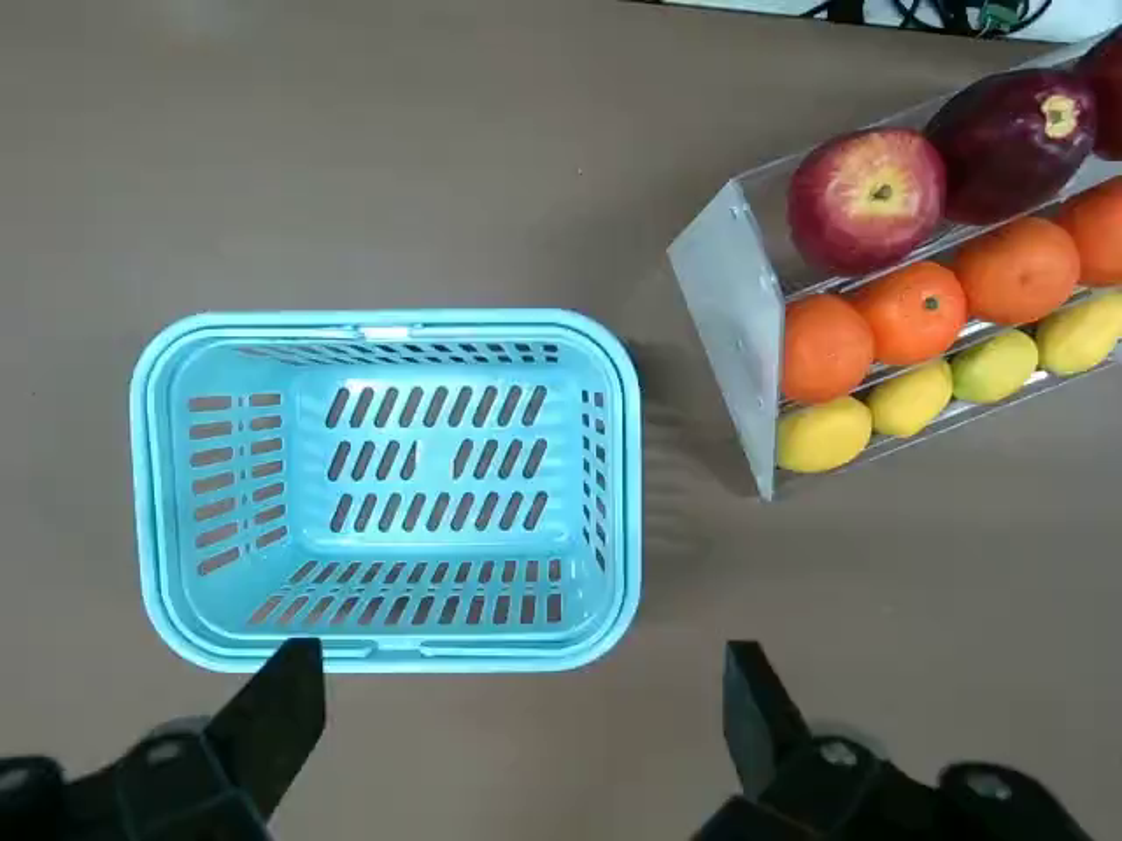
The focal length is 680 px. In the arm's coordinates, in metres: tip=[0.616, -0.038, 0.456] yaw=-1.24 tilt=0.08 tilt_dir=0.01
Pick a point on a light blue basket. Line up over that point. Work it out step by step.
Light blue basket: pixel (386, 328)
Spot straight below the gripper: (551, 460)
Error right in the picture ≈ -0.102 m
Error up in the picture ≈ 0.101 m
Picture right, in the arm's axes = (cos(yaw), sin(yaw)) = (cos(-1.24), sin(-1.24)) = (0.325, -0.946)
Picture up, in the arm's axes = (-sin(yaw), cos(yaw)) = (0.946, 0.325)
Move = error right × picture right + error up × picture up = -0.102 × (0.325, -0.946) + 0.101 × (0.946, 0.325) = (0.062, 0.129) m
Target = tip + move = (0.616, -0.038) + (0.062, 0.129) = (0.678, 0.091) m
Distance to move = √(0.062² + 0.129²) = 0.143 m
Already lined up (within 0.02 m)? 0.143 ≥ 0.02, so no
